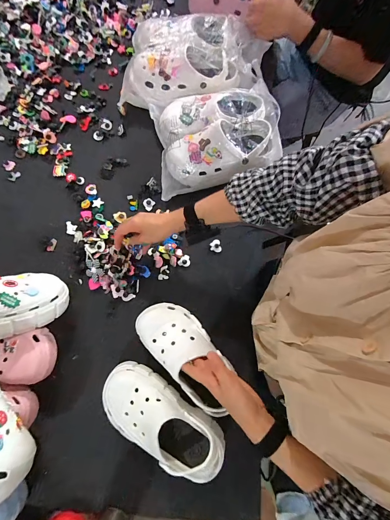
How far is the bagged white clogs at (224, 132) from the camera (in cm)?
62.0
